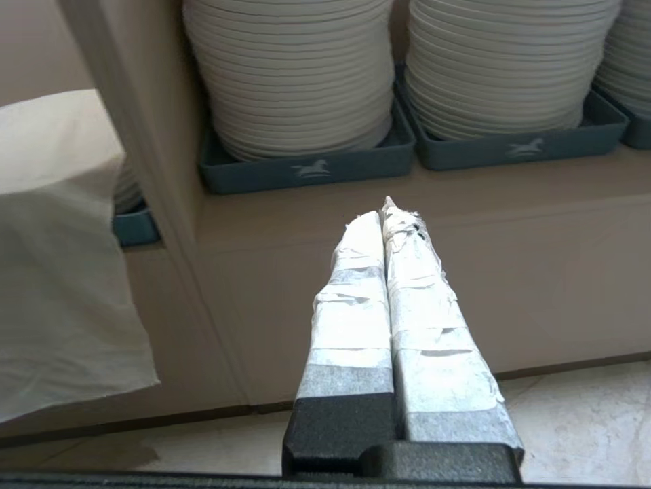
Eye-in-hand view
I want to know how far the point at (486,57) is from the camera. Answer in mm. The point at (486,57) sits 476 mm from the camera.
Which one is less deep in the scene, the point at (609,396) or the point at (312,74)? Weighing the point at (609,396) against the point at (312,74) for camera distance, the nearer is the point at (312,74).
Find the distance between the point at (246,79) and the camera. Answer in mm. The estimated depth of the point at (246,79) from the camera is 475 mm.
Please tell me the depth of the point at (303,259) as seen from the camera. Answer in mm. The point at (303,259) is at a depth of 506 mm.
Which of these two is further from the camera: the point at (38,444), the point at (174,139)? Of the point at (38,444) and the point at (174,139), the more distant from the viewpoint is the point at (38,444).
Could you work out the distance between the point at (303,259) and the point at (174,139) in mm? As the crow flies, the point at (303,259) to the point at (174,139) is 187 mm.
